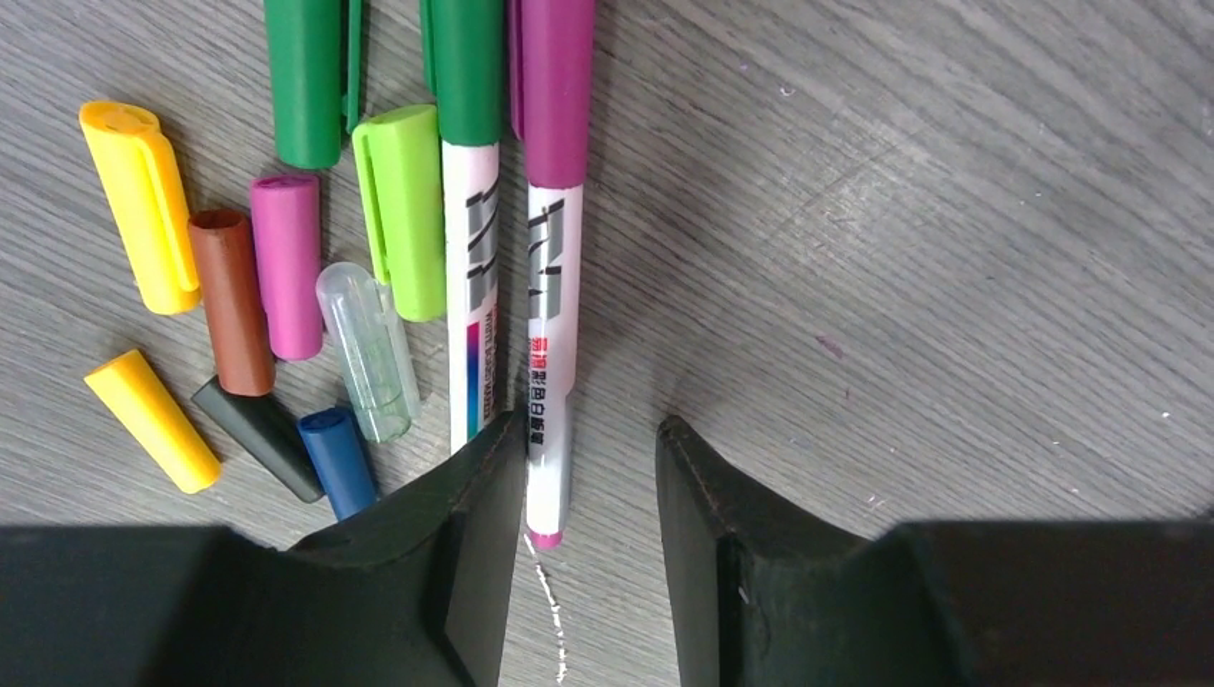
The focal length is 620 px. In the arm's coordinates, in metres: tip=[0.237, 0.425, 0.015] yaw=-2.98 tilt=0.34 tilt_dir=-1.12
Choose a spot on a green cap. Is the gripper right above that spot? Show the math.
Green cap: at (398, 135)
Going straight down, the gripper lands at: (587, 422)
Offset right in the picture ≈ -0.030 m
Offset up in the picture ≈ 0.070 m
Picture right, in the arm's axes = (cos(yaw), sin(yaw)) = (cos(-2.98), sin(-2.98)) = (-0.987, -0.161)
Picture up, in the arm's axes = (-sin(yaw), cos(yaw)) = (0.161, -0.987)
Move = offset right * picture right + offset up * picture up = -0.030 * (-0.987, -0.161) + 0.070 * (0.161, -0.987) = (0.041, -0.064) m
Target = tip + move = (0.237, 0.425) + (0.041, -0.064) = (0.278, 0.361) m
Length of the move = sqrt(0.041^2 + (-0.064)^2) = 0.076 m
Lined up (within 0.02 m)? 0.076 >= 0.02, so no
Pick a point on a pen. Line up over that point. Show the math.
Pen: at (546, 79)
Going straight down, the gripper lands at: (587, 422)
Offset right in the picture ≈ -0.004 m
Offset up in the picture ≈ 0.079 m
Picture right, in the arm's axes = (cos(yaw), sin(yaw)) = (cos(-2.98), sin(-2.98)) = (-0.987, -0.161)
Picture up, in the arm's axes = (-sin(yaw), cos(yaw)) = (0.161, -0.987)
Move = offset right * picture right + offset up * picture up = -0.004 * (-0.987, -0.161) + 0.079 * (0.161, -0.987) = (0.017, -0.077) m
Target = tip + move = (0.237, 0.425) + (0.017, -0.077) = (0.254, 0.348) m
Length of the move = sqrt(0.017^2 + (-0.077)^2) = 0.079 m
Lined up to begin with (within 0.02 m)? 0.079 >= 0.02, so no
